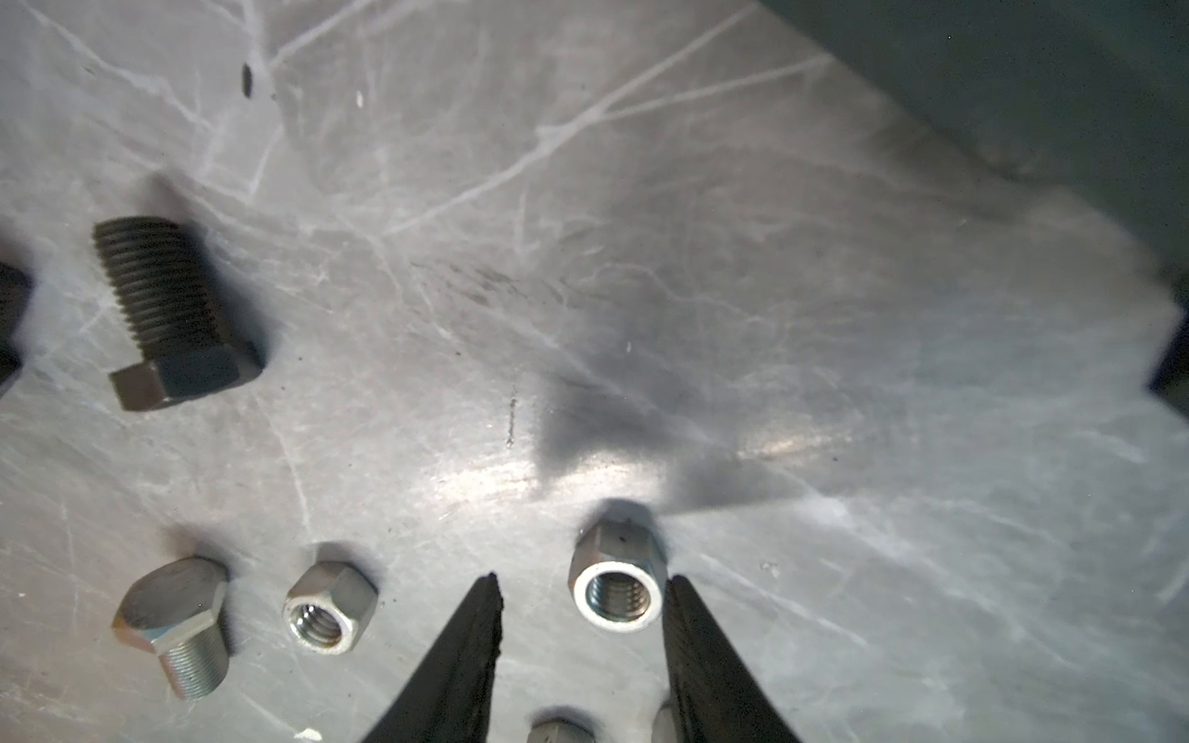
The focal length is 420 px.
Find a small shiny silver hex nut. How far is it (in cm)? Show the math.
Location: (332, 597)
Opposite edges: (293, 587), (364, 628)
Apparent size = √((364 − 293)² + (628 − 587)²) = 82 px
Real size ≈ 2.5 cm
Distance = focal length × real size ÷ apparent size = 420 × 2.5 ÷ 82 = 12.8 cm
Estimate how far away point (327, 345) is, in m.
0.110
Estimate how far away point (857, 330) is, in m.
0.090
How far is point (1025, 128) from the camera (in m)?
0.073
